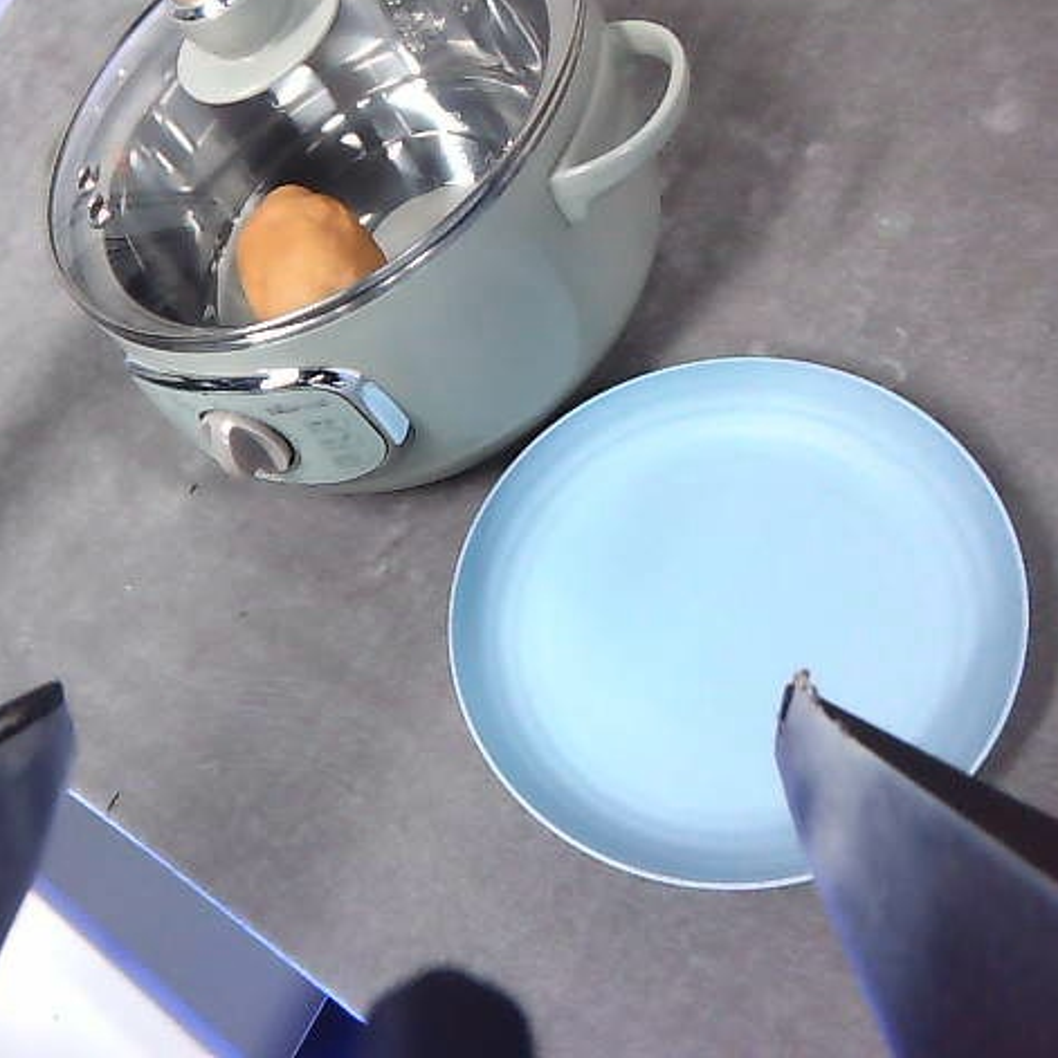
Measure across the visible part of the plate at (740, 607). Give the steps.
True span ~ 20.1 cm
Edges: (495, 772), (973, 460)
Span in the image = sqrt((973 - 495)**2 + (772 - 460)**2) = 571 px
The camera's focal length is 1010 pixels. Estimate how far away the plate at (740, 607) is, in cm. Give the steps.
Distance from the camera = focal length * true span / span in the image = 1010 * 20.1 / 571 = 35.6 cm
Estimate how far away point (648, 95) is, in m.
0.374
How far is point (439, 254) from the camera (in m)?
0.347
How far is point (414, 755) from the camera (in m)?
0.416
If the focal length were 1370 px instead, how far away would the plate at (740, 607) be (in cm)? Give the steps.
Distance from the camera = focal length * true span / span in the image = 1370 * 20.1 / 571 = 48.2 cm
